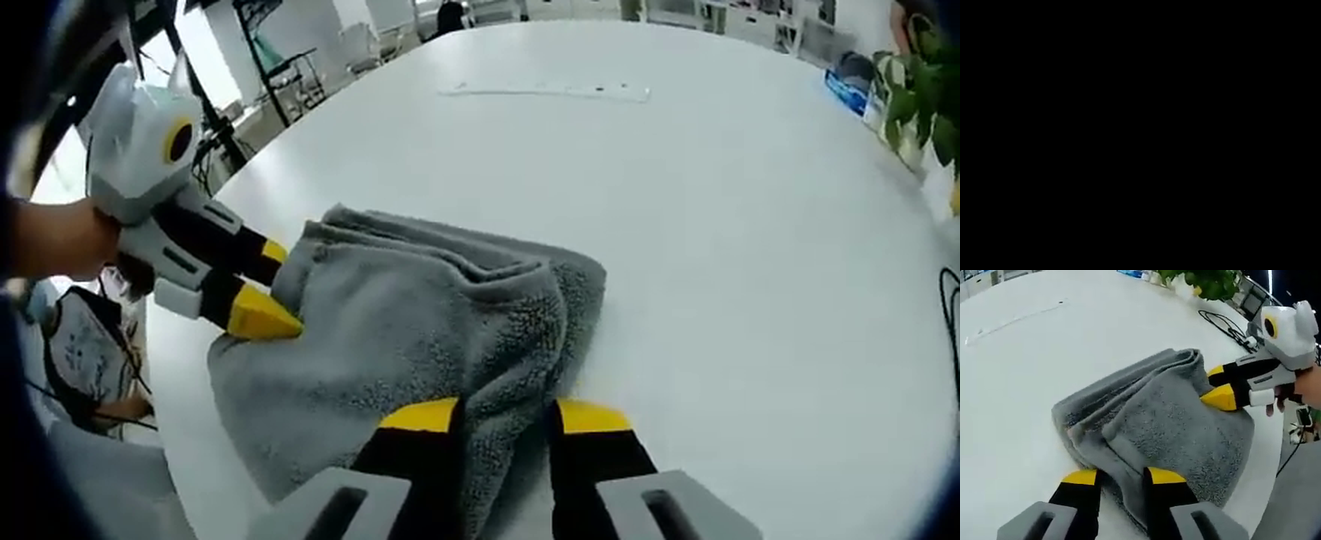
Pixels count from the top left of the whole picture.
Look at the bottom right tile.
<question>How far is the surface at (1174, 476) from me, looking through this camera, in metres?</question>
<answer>Depth: 0.091 m.</answer>
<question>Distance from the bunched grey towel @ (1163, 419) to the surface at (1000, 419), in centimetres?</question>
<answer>17.3 cm</answer>
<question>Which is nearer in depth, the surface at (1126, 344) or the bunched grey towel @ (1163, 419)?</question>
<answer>Pretty sure it's the bunched grey towel @ (1163, 419).</answer>
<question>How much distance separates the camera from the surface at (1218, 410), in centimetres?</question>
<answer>Roughly 17.0 cm.</answer>
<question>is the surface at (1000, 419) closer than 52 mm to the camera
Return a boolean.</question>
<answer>False</answer>
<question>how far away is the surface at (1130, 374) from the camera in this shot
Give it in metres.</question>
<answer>Depth: 0.151 m.</answer>
